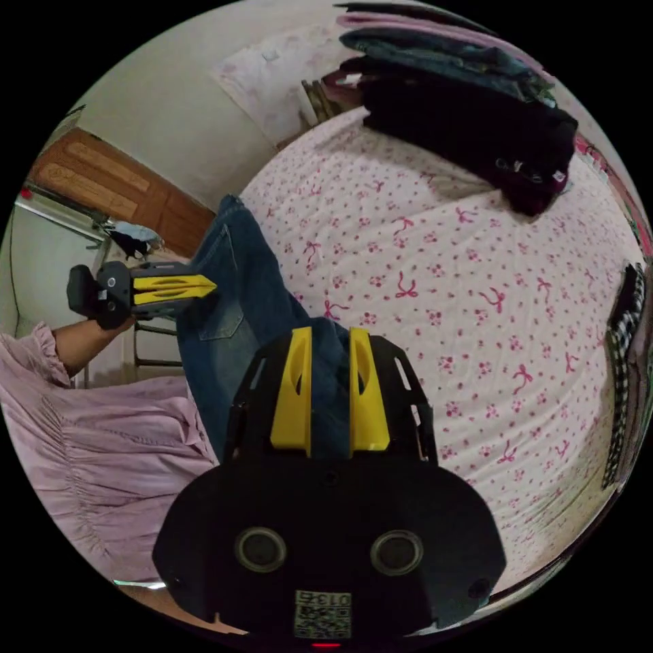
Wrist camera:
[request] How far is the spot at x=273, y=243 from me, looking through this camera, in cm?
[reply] 24.6 centimeters
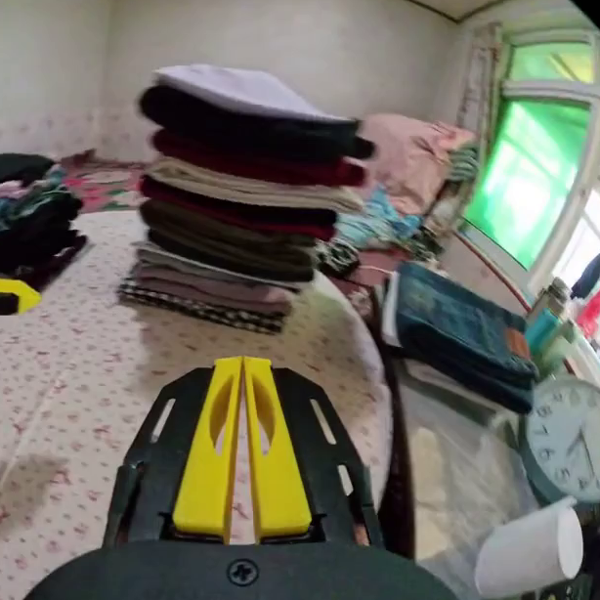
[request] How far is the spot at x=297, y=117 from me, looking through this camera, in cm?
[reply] 30.8 centimeters
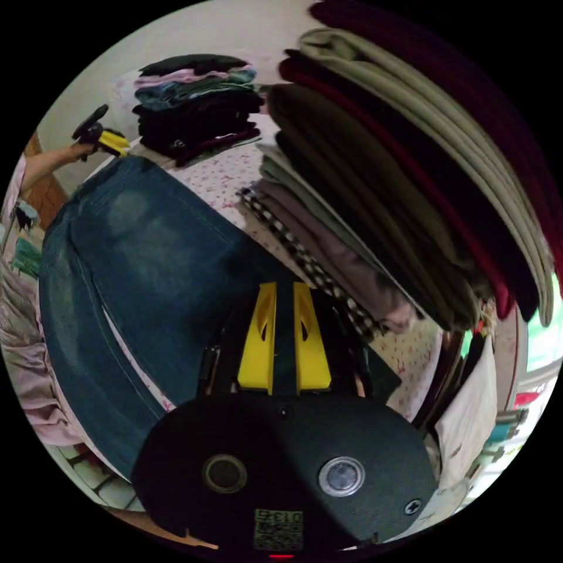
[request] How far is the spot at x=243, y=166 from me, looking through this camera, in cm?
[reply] 30.5 centimeters
